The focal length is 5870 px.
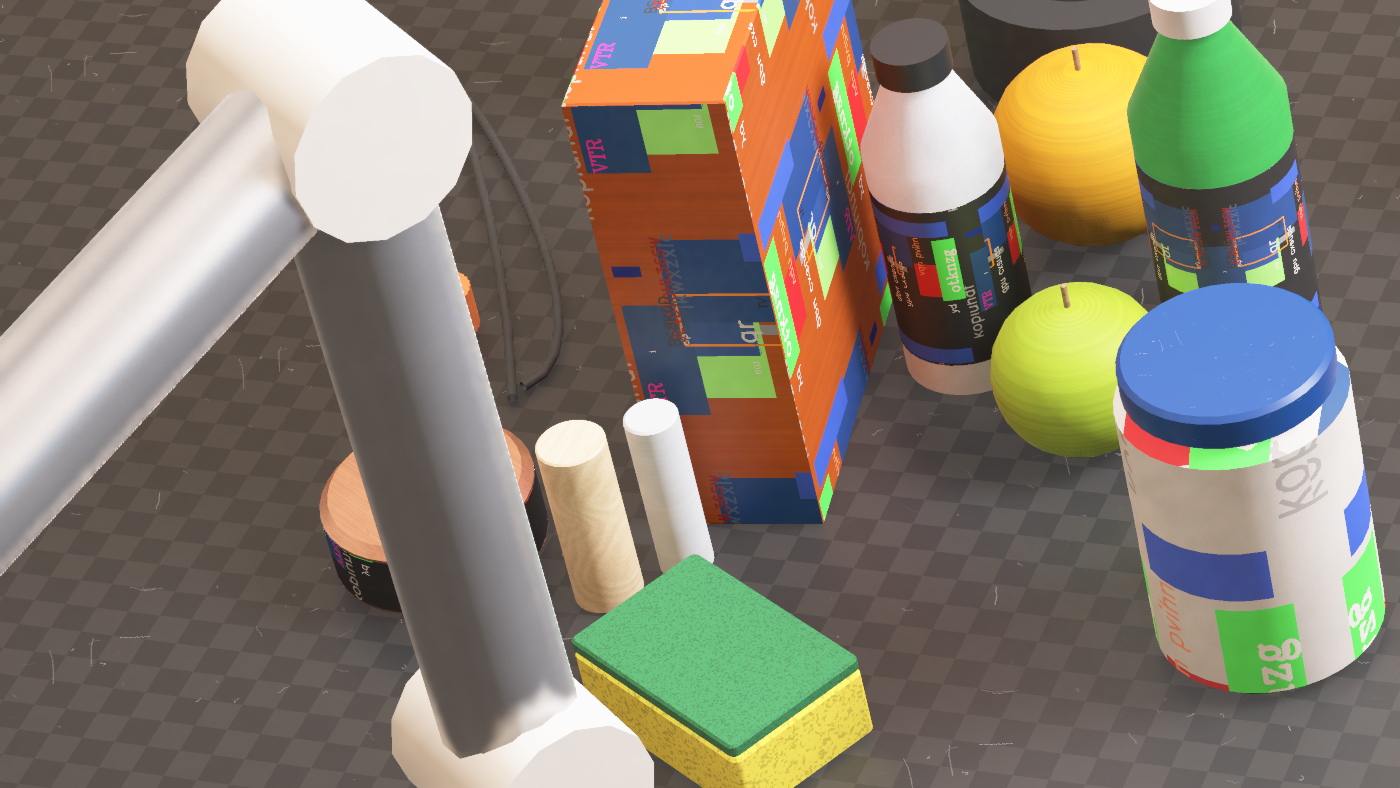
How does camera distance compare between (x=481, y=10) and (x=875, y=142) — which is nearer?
(x=875, y=142)

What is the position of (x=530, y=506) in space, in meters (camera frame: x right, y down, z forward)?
(-0.065, 0.043, 2.259)

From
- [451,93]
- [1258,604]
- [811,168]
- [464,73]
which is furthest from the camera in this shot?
[464,73]

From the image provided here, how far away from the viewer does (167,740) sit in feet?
7.33

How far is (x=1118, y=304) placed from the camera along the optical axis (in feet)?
7.33

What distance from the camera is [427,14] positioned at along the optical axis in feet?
8.46

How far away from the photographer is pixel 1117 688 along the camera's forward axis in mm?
2154

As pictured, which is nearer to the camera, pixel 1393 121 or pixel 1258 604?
pixel 1258 604

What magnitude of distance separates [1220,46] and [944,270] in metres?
0.15

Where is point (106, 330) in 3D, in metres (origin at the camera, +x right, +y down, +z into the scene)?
(-0.176, -0.019, 1.741)

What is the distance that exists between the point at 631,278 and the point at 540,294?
0.696 ft

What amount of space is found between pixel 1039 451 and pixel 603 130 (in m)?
0.23

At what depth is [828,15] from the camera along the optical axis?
7.434 ft

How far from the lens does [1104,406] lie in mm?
2220

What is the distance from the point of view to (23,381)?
173.2 centimetres

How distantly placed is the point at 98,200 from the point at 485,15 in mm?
191

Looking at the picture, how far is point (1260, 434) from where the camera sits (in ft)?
6.75
